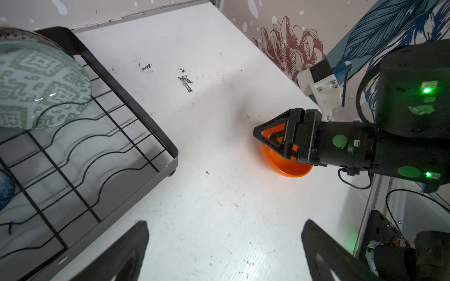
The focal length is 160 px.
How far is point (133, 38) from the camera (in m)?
0.380
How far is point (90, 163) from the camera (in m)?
0.246
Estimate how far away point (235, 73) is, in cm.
43.0
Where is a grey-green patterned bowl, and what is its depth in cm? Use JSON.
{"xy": [36, 85], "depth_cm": 24.2}
